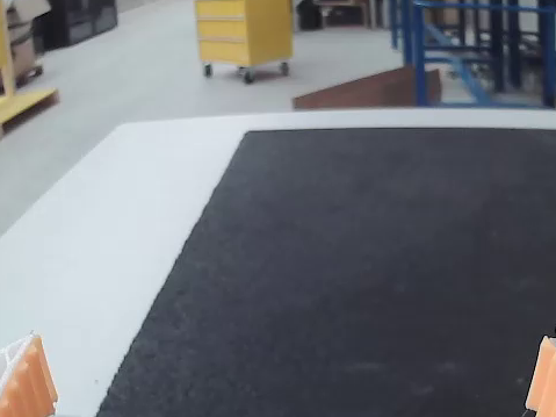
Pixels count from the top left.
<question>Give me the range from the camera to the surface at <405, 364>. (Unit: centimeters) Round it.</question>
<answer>The surface at <405, 364> sits about 43 centimeters away.</answer>
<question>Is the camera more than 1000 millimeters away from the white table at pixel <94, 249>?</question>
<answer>no</answer>
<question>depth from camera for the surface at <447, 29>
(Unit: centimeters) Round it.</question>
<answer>Maybe 563 centimeters.</answer>
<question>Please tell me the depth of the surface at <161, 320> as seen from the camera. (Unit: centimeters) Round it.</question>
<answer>It's 51 centimeters away.</answer>
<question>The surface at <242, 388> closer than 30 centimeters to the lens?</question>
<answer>no</answer>
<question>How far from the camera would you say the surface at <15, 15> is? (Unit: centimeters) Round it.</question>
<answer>Its depth is about 572 centimeters.</answer>
